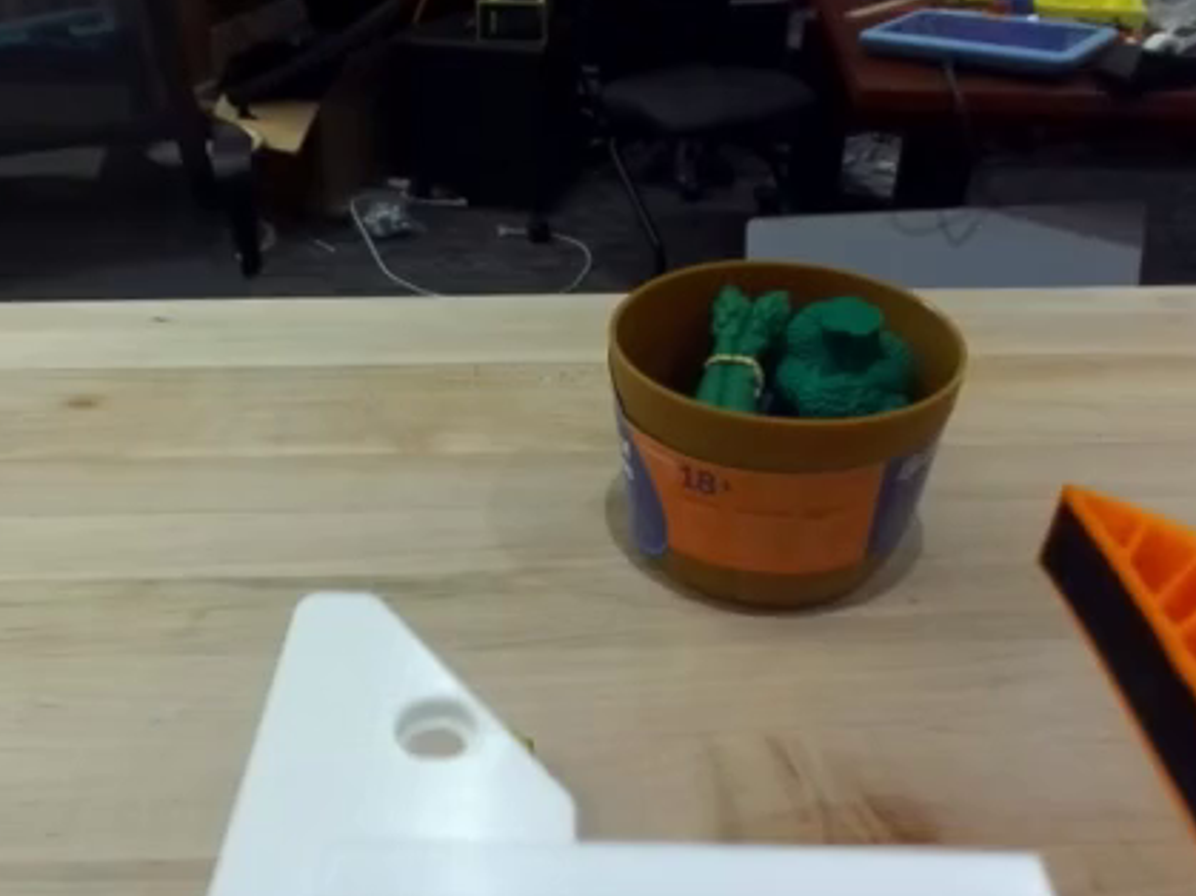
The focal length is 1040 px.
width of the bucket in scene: 12 cm
